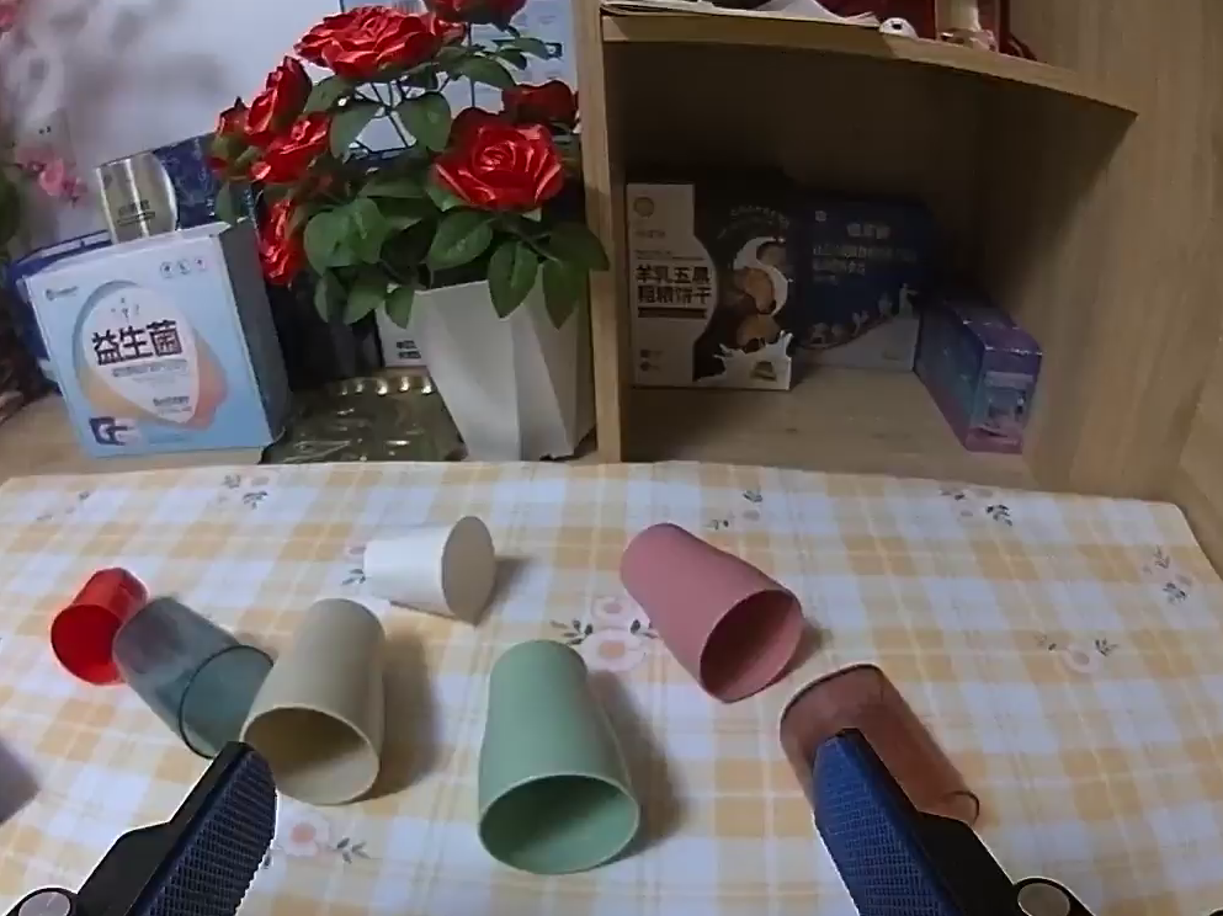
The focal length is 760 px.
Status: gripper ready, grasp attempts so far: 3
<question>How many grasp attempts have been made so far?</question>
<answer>There have been 3 grasp attempts so far.</answer>
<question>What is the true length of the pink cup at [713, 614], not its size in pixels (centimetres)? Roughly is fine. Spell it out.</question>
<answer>Twelve centimetres</answer>
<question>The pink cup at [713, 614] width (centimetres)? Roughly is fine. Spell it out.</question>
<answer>Six centimetres</answer>
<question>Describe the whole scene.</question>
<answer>A table covered with a yellow and white checkered cloth holds cups in red, grey, beige, white, green, pink and brown, all tipped over. Behind it are a pot of red roses, a light blue box with Chinese writing, and a wooden shelf holding more boxes. Two dark gripper fingers with blue pads reach in from the bottom of the view.</answer>
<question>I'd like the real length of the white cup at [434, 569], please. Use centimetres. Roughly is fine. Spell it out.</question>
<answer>Nine centimetres</answer>
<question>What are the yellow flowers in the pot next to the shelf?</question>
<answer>The flowers in the pot are red, not yellow, and they look like roses.</answer>
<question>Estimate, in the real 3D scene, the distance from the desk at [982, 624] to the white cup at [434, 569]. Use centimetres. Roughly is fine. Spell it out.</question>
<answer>Thirty-six centimetres</answer>
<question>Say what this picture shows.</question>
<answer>Several colorful cups lie on their sides on a checkered tablecloth, with a potted plant and boxes behind them.</answer>
